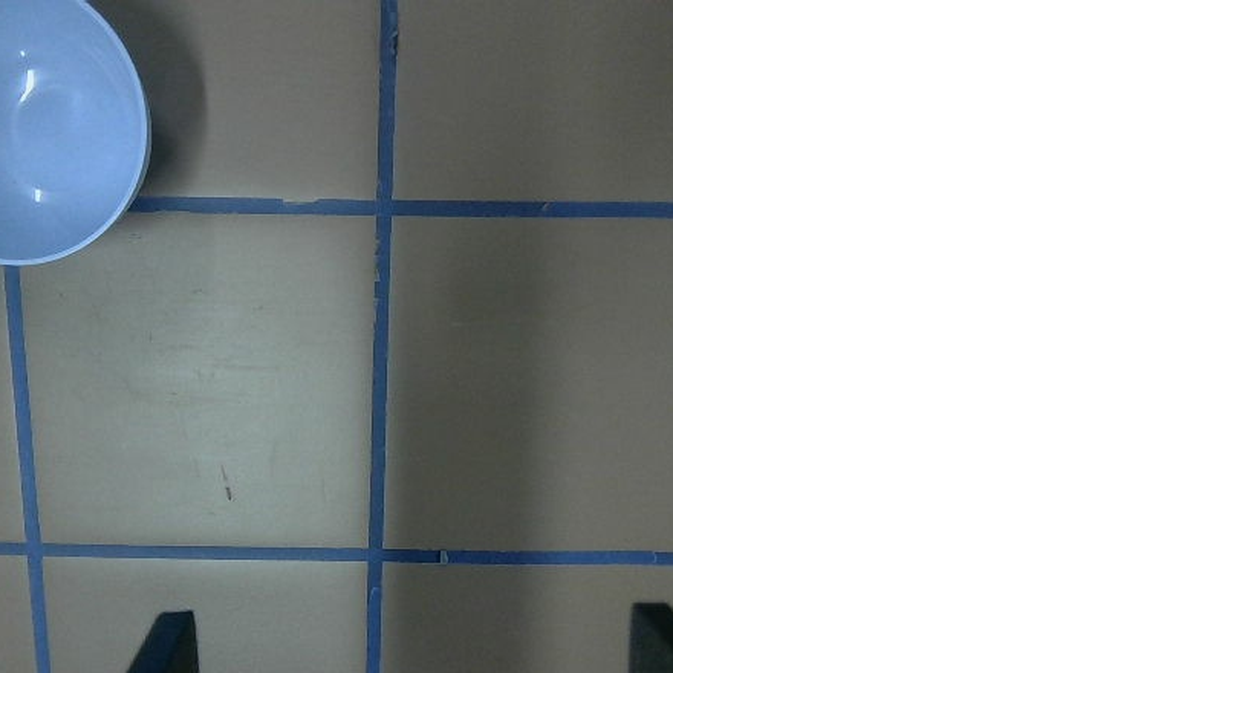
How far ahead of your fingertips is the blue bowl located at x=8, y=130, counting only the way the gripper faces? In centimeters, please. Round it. 28 cm
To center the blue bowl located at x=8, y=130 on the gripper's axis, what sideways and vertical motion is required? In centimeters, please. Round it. Left 22 cm, up 17 cm
